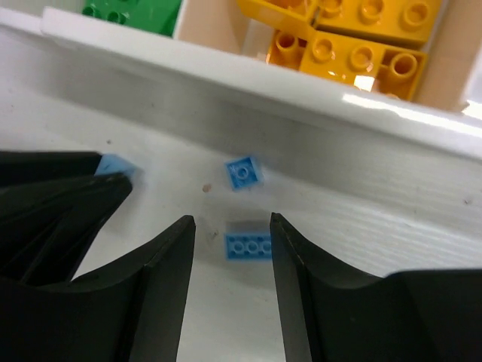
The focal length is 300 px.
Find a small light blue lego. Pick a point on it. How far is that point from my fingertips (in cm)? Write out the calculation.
Where the fingertips would meet: at (232, 221), depth: about 14.9 cm
Small light blue lego: at (243, 246), depth: about 16.1 cm
Forward = object depth - fingertip depth = 16.1 - 14.9 = 1.2 cm
Right of the fingertips: about 0.6 cm
Down from the fingertips: about 1.5 cm
Total distance = sqrt(forward^2 + right^2 + down^2) = sqrt(1.2^2 + 0.6^2 + 1.5^2) = 2.0 cm
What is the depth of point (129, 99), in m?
0.178
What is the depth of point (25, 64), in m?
0.196
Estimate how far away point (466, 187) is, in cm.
13.7
